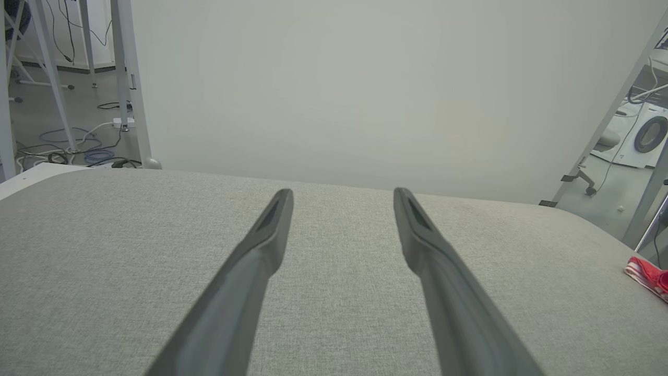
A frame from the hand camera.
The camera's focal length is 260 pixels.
**how far apart the spot at pixel (x=145, y=203) and the spot at pixel (x=537, y=326)
Use meters. A rough figure will do. Reply in plain English.**
Looks like 0.49 m.

**how about the spot at pixel (x=145, y=203), is it farther than 0.5 m from the camera**
No

**Tell me: the spot at pixel (x=525, y=195) or the spot at pixel (x=533, y=102), which is nearer the camera? Reply in plain English.**
The spot at pixel (x=533, y=102) sits closer.

